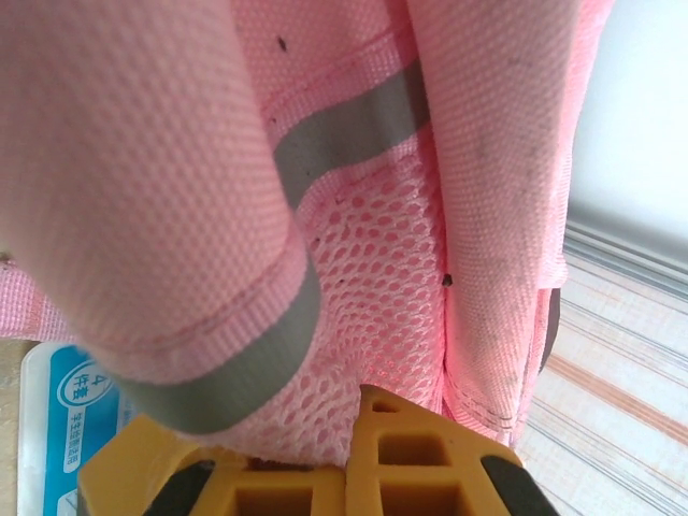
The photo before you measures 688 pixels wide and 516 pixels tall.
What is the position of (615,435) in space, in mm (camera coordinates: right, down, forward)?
(445, 291, 668)

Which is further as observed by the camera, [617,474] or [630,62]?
[617,474]

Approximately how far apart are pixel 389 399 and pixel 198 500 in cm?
3.9

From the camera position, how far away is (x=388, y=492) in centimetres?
5.8

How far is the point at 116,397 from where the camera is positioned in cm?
17.3

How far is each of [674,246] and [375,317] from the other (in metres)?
0.893

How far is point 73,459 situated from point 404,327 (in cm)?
16.4

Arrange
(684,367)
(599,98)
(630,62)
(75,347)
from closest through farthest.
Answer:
(75,347)
(630,62)
(599,98)
(684,367)

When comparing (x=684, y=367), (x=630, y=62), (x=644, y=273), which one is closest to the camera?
(x=630, y=62)

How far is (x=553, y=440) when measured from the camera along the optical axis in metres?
0.695

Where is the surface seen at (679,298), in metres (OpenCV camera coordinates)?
(0.593, 0.075, 0.722)

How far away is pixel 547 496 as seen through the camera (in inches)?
26.17

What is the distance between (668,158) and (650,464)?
46.8 cm

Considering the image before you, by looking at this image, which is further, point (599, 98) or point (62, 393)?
point (599, 98)

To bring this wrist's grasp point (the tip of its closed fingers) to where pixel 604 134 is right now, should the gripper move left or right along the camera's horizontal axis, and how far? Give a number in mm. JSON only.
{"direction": "right", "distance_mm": 420}

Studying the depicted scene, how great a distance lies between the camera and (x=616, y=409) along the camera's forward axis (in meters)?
0.684

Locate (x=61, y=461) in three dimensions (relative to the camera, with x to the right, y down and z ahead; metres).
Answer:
(-0.112, 0.083, 0.168)

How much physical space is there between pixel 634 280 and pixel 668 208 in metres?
0.141

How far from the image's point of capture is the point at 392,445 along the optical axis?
0.235 ft

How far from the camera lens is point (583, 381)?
717mm

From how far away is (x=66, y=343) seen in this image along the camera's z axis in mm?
146

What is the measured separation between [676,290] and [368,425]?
0.881 meters

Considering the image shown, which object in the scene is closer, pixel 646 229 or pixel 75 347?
pixel 75 347

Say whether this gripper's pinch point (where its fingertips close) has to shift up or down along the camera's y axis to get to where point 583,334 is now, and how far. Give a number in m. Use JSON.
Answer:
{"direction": "down", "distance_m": 0.109}

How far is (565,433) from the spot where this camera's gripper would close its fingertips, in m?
0.756

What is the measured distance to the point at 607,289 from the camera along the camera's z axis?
2.519 ft

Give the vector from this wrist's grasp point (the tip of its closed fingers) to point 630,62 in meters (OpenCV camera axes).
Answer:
(0.381, -0.287, 0.450)
